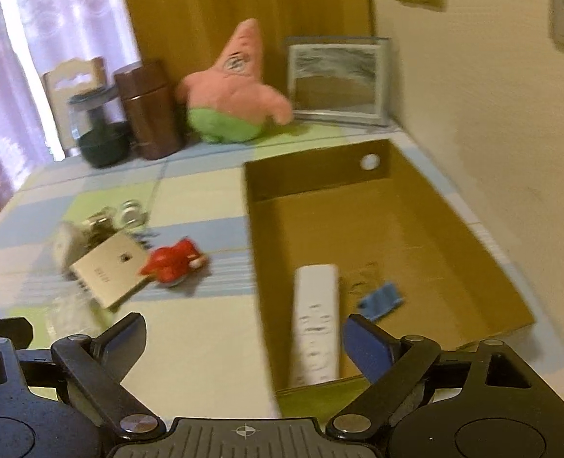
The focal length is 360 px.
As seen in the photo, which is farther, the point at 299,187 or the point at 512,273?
the point at 299,187

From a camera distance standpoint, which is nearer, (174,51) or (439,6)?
(439,6)

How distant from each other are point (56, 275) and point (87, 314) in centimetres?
14.4

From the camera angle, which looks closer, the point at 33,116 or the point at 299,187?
the point at 299,187

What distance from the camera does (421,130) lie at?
0.583 m

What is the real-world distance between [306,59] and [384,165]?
303 millimetres

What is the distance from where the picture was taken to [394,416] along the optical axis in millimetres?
63

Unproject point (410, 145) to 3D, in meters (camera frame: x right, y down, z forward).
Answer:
(0.230, -0.147, 0.607)

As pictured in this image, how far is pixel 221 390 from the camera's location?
0.963 feet

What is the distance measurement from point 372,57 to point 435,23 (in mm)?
187

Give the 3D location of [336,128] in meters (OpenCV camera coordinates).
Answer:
(0.108, -0.194, 0.687)

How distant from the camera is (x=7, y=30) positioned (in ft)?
3.734

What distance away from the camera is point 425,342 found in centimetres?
9.1

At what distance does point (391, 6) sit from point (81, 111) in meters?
0.641

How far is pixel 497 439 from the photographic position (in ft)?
0.159

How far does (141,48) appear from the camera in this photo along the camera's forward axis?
0.650m

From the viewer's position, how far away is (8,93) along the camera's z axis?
52.24 inches
